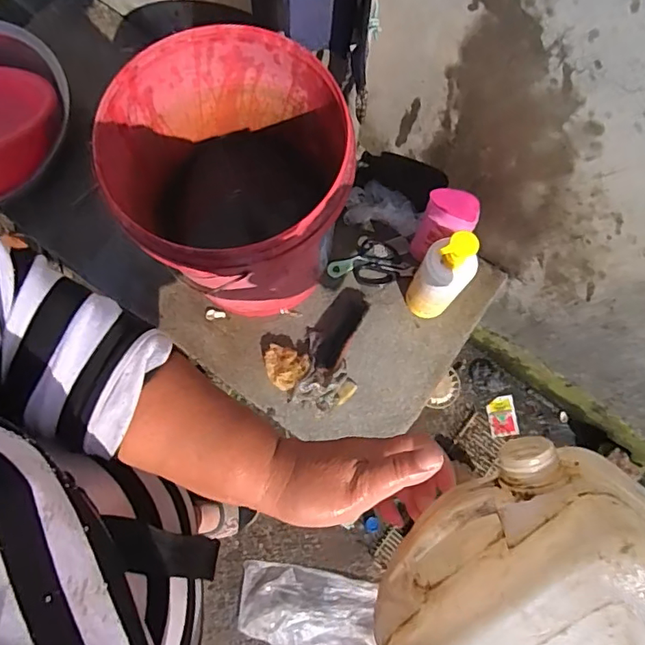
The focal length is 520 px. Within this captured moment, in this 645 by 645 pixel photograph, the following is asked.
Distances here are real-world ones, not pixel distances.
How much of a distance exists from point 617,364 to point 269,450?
93.0 cm

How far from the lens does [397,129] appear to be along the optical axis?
85.8 centimetres

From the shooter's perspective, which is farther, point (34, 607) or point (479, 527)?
point (479, 527)

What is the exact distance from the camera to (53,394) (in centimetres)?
31.4

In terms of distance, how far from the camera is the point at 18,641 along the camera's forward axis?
21.9 centimetres

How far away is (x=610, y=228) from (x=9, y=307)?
728mm

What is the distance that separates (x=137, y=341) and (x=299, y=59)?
50.3 centimetres

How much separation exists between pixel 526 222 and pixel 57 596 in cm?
79.3

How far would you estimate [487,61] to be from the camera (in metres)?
0.627

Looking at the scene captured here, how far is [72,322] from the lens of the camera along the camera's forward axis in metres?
0.320

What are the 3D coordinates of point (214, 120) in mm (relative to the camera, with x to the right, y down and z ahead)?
(-172, -322, 826)

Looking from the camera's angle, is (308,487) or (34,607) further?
(308,487)

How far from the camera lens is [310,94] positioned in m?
0.722

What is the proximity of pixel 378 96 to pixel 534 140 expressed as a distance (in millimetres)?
261

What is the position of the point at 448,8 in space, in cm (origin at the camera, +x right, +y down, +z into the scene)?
(14.5, -36.2, 59.7)

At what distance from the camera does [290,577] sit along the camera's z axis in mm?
1268

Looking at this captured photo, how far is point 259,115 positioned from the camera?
829 mm

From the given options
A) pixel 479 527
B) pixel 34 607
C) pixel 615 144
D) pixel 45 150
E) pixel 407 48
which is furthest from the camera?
pixel 45 150

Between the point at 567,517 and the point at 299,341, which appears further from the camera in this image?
the point at 299,341

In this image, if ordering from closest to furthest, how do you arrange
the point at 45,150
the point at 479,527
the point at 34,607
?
the point at 34,607 < the point at 479,527 < the point at 45,150

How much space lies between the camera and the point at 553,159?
68.8 centimetres

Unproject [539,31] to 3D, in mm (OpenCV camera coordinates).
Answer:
(230, -308, 550)

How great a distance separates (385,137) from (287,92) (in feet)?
0.713
